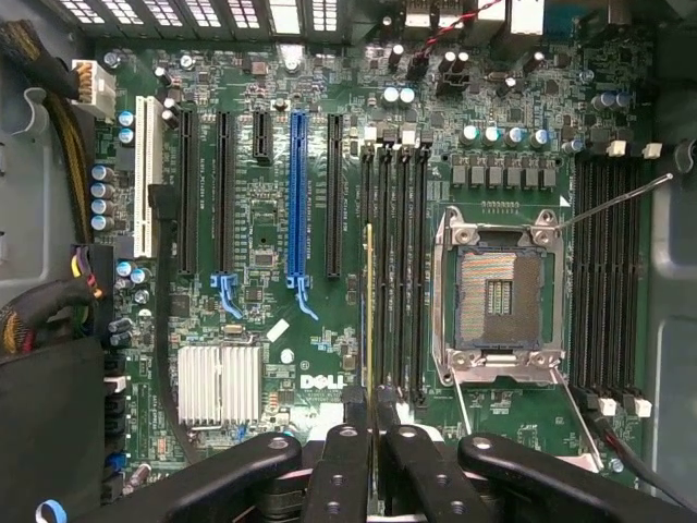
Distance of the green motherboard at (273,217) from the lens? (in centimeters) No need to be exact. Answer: 24
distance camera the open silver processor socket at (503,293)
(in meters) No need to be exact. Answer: 0.25
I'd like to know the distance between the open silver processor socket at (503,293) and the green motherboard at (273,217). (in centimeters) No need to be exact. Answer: 14
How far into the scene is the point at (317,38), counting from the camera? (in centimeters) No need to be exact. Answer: 24
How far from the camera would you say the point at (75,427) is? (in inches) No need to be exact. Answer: 8
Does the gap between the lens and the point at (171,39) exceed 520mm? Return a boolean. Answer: false
